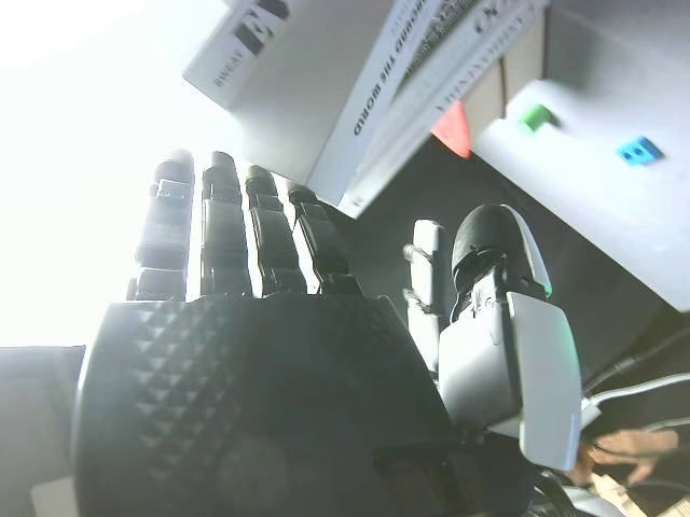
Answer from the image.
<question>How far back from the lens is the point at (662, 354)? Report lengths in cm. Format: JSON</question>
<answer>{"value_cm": 78.1}</answer>
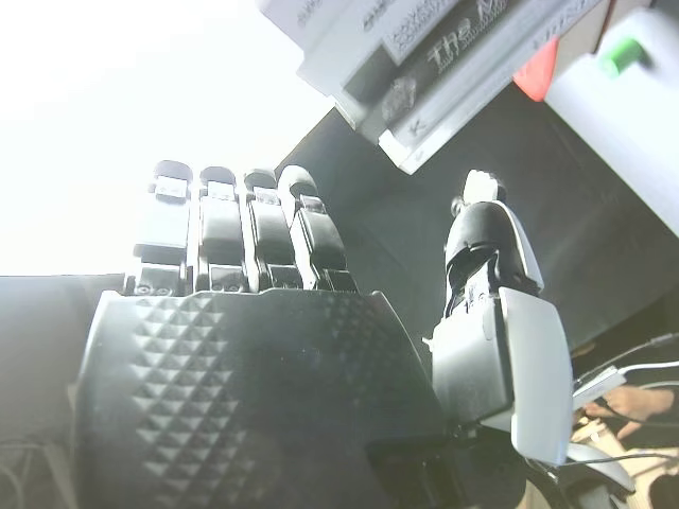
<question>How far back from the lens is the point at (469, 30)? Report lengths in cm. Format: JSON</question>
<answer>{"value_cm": 17.6}</answer>
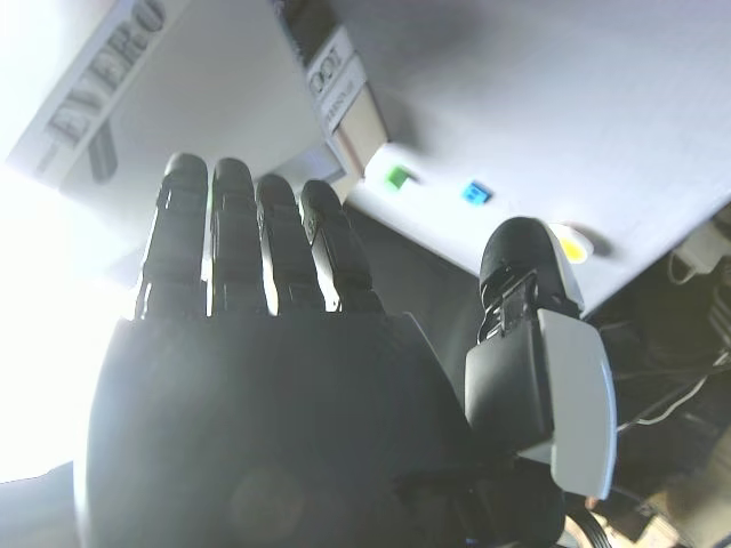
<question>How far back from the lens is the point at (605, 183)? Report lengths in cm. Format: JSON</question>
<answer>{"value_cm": 28.7}</answer>
